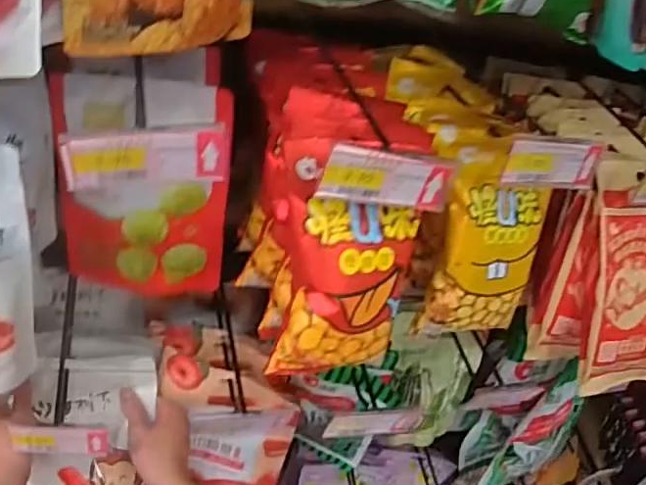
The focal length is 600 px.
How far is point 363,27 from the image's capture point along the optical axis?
65.8cm

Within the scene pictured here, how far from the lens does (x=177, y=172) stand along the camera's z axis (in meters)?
0.37

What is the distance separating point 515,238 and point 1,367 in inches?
18.17

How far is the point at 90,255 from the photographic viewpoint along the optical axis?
594mm

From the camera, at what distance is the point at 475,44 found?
27.76 inches

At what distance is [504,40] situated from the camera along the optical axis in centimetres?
72.4

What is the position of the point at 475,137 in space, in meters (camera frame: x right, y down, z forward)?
(0.133, -0.086, 0.498)

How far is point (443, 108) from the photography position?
0.55 m

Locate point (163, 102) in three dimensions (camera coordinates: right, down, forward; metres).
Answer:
(-0.133, -0.121, 0.496)

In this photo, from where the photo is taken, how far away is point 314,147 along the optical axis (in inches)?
18.07

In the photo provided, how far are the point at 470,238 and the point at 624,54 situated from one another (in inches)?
9.55

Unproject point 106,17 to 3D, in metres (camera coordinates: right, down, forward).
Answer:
(-0.137, -0.152, 0.364)

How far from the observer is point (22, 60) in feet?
1.05

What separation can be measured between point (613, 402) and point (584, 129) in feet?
2.26

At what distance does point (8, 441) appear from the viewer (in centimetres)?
51.0
